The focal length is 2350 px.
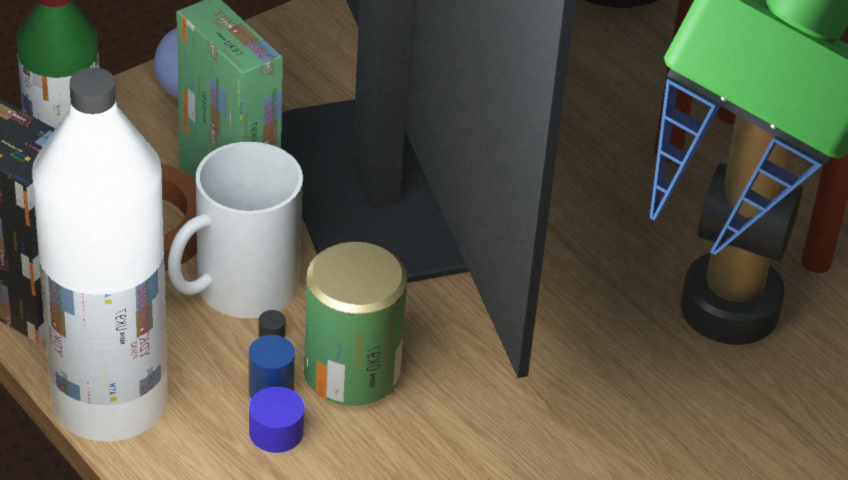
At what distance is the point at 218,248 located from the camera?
5.889 feet

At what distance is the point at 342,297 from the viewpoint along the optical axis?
5.600ft

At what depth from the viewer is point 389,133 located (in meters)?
1.87

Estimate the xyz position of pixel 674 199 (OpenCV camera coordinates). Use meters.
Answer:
(0.210, -0.034, 1.967)

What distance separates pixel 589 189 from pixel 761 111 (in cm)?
57.9

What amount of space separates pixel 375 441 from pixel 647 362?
0.23m

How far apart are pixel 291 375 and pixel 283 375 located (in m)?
0.01

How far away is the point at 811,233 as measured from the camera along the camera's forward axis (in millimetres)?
1890

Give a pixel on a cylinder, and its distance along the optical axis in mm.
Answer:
[270,364], 1746 mm

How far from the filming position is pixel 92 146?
1566mm

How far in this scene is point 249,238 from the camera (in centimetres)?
177.9

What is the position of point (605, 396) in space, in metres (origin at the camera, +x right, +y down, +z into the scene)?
(0.139, 0.120, 1.801)

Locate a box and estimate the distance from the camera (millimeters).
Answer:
(224, 83), 1811 millimeters

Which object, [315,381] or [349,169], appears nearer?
[315,381]

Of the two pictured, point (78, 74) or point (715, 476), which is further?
point (715, 476)

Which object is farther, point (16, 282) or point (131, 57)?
point (131, 57)

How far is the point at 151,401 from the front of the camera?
1735mm

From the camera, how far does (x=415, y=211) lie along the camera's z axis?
6.311 ft

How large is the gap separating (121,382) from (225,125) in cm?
24.7
